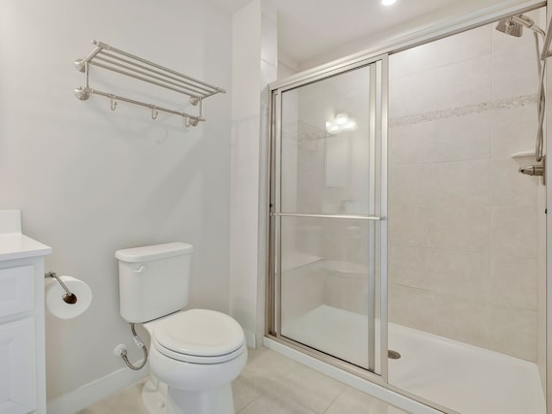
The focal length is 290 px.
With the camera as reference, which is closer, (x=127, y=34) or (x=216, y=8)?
(x=127, y=34)

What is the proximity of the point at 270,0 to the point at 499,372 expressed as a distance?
282 centimetres

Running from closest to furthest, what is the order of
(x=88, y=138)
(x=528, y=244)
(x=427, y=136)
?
(x=88, y=138) → (x=528, y=244) → (x=427, y=136)

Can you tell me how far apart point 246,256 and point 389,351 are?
1204 millimetres

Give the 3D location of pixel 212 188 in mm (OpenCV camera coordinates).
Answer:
(-440, -128, 1992)

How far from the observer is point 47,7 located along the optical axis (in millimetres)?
1290

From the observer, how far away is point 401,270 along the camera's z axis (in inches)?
89.8

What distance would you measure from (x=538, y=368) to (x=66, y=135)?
2902mm

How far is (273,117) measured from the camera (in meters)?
2.02

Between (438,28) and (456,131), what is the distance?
2.99 feet

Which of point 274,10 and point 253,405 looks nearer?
point 253,405

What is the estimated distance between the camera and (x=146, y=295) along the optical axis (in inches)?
56.8

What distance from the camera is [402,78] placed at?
2.23m

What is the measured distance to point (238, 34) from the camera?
2075 mm

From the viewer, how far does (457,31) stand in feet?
4.24

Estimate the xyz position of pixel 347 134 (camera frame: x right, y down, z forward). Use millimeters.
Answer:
(422, -427, 1675)

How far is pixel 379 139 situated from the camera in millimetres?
1507

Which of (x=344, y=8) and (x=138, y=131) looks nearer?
(x=138, y=131)

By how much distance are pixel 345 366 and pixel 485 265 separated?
1.17m

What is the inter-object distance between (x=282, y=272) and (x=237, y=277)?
0.35 m

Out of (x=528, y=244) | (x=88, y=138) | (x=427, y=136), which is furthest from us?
(x=427, y=136)

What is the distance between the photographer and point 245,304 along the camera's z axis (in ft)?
6.74

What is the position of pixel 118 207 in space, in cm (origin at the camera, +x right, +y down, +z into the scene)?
(-84, 0, 153)
